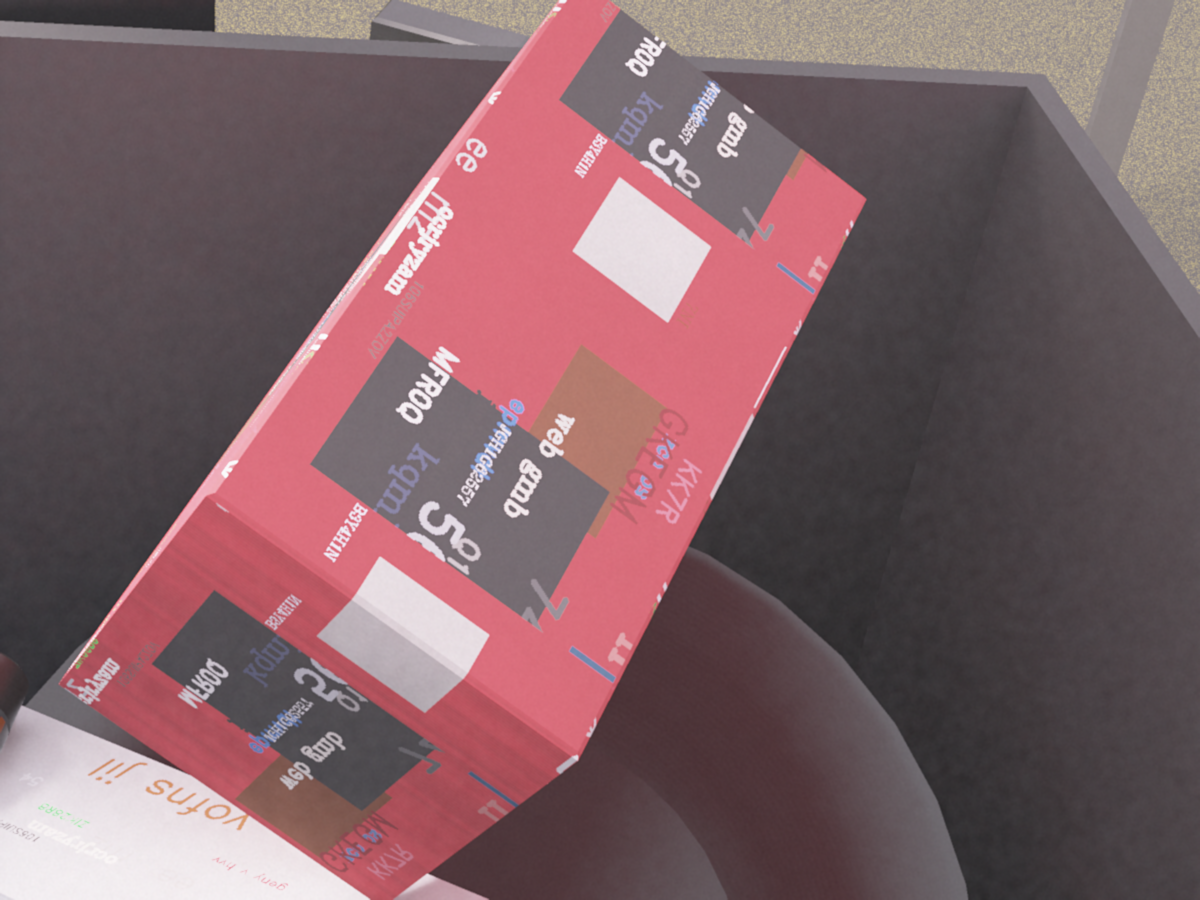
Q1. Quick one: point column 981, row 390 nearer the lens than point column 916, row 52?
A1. yep

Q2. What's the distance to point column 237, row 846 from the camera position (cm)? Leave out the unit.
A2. 40.3

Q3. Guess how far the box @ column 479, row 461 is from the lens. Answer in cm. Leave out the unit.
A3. 34.8

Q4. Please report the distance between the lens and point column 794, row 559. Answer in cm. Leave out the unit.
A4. 58.4

